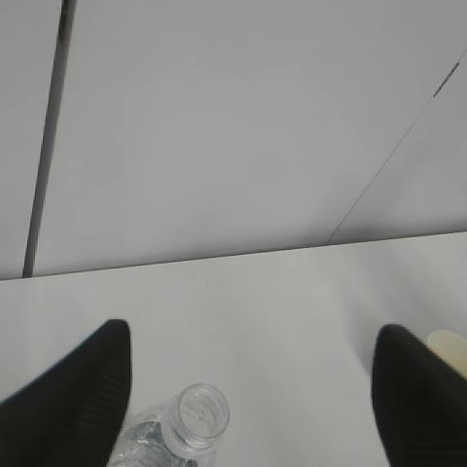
In the camera on the hand, the cup is how much up or down from the gripper center line?
Options: 24.0 cm up | 24.0 cm down

24.0 cm down

From the wrist camera view, is the cup on the gripper's left side?
Options: No | Yes

No

Still short of the cup after the jaws advance 16 cm straight ahead?
Options: No | Yes

Yes

